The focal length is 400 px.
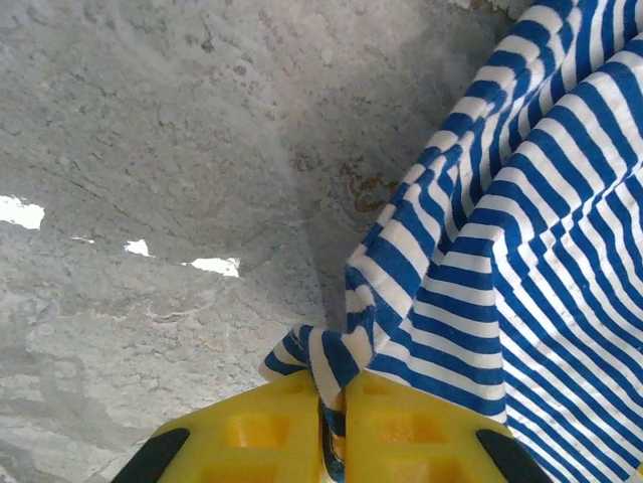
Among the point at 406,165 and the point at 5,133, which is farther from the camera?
the point at 406,165

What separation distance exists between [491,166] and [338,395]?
0.081m

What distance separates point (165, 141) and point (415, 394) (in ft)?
0.251

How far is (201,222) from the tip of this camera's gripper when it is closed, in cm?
5.3

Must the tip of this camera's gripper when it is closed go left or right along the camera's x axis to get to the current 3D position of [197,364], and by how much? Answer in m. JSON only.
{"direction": "left", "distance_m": 0.043}

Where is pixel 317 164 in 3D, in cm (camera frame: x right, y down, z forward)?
(-0.2, -2.1, 10.6)

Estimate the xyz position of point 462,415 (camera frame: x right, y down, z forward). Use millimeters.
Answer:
(23, 30, 67)

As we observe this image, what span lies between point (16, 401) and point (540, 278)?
170mm

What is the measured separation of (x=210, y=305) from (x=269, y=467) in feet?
0.218

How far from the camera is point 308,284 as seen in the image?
125mm

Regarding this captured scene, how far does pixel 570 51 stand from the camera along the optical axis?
0.108 meters

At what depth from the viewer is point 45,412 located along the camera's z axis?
0.114m

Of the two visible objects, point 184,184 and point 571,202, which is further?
point 571,202

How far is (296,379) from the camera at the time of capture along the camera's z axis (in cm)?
8.2

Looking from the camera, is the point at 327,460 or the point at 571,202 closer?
the point at 327,460

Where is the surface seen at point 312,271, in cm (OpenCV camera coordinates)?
(-0.4, 0.9, 12.3)

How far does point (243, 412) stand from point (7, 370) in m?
0.078

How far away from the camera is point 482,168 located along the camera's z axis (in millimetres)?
115

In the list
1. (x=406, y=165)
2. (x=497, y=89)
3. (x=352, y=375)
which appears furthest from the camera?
(x=406, y=165)

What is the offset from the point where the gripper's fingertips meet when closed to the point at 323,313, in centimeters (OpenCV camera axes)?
(-0.2, -1.1, 4.1)

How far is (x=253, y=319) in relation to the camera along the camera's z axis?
0.408 feet

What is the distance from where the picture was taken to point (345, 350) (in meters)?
0.075

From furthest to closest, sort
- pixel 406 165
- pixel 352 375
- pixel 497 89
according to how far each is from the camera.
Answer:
pixel 406 165, pixel 497 89, pixel 352 375

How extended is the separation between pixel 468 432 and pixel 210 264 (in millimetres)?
76

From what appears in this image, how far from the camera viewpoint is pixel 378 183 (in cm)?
11.6

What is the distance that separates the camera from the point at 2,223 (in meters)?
0.087

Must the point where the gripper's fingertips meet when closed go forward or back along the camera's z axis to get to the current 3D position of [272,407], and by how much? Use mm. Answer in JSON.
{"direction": "back", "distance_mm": 22}
